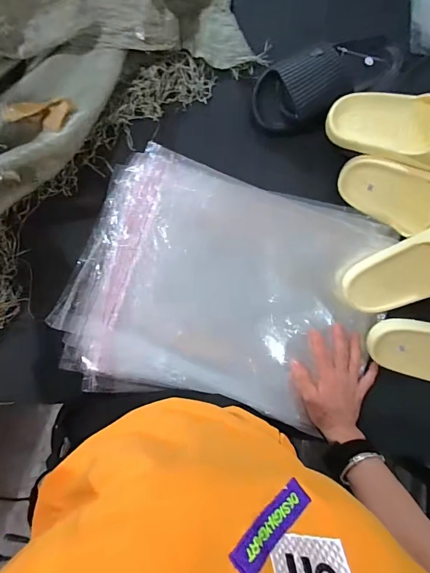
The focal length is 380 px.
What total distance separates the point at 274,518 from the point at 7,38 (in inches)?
23.80

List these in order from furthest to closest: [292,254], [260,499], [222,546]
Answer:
[292,254]
[260,499]
[222,546]

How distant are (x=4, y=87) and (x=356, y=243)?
52.3cm

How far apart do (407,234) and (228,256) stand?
267 mm

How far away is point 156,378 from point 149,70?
447 millimetres

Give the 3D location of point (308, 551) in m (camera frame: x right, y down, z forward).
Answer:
(0.048, 0.137, 0.196)

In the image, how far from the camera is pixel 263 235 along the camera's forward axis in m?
0.540

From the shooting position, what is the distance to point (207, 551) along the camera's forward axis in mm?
178

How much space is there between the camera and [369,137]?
1.823 ft

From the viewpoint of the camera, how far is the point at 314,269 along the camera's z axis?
21.84 inches

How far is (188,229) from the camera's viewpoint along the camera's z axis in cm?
52.7

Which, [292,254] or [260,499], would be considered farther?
[292,254]

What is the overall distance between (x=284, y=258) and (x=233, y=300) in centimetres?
9.5

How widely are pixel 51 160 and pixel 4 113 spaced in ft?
0.237

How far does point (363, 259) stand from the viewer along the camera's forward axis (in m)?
0.556

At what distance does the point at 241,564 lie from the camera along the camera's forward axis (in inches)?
7.02

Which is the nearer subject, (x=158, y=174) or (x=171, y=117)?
(x=158, y=174)

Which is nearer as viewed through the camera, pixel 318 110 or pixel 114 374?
pixel 114 374

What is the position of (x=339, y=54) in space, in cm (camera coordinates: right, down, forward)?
(18.6, -34.7, 56.7)

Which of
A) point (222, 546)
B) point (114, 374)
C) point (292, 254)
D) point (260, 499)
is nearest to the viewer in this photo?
point (222, 546)

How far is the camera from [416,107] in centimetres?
52.9

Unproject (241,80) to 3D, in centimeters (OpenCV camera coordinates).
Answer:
(4.2, -32.7, 60.3)

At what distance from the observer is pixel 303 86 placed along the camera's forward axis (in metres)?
0.575
